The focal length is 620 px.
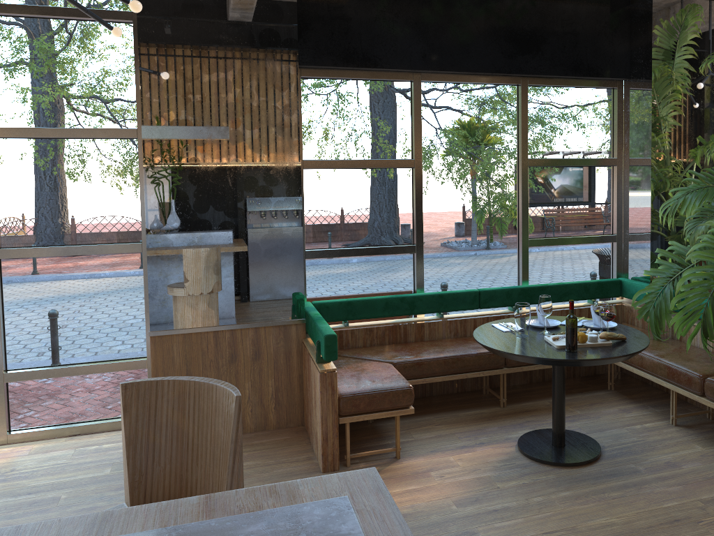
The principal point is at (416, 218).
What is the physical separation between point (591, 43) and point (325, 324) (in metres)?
3.35

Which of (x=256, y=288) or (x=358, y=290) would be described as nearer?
(x=256, y=288)

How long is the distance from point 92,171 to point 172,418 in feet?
9.62

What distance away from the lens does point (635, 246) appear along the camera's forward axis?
552cm

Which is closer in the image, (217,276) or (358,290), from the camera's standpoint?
(217,276)

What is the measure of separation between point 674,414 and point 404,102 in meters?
3.09

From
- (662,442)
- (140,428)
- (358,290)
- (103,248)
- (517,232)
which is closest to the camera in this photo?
(140,428)

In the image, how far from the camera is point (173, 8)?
4068mm

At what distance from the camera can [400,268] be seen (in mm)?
5107

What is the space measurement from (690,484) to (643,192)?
8.47ft

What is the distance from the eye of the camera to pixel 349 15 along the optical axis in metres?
4.72

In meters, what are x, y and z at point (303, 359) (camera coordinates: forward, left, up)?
(4.40, 0.80, -1.00)

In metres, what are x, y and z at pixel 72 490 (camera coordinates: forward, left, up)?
(3.58, 1.98, -1.57)

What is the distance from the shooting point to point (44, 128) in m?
4.21

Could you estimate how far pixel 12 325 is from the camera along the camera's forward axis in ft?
14.0

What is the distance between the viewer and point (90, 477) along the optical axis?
3734 mm

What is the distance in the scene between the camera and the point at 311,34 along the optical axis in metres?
4.64

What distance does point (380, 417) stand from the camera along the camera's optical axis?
3.85 metres

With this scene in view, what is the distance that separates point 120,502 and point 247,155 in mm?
2222

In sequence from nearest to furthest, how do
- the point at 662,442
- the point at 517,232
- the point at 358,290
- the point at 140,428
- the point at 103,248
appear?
the point at 140,428 → the point at 662,442 → the point at 103,248 → the point at 358,290 → the point at 517,232

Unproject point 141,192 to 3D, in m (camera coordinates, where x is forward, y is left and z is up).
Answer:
(4.42, 1.96, 0.19)

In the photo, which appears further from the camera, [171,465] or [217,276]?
[217,276]

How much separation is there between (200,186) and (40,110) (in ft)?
4.08
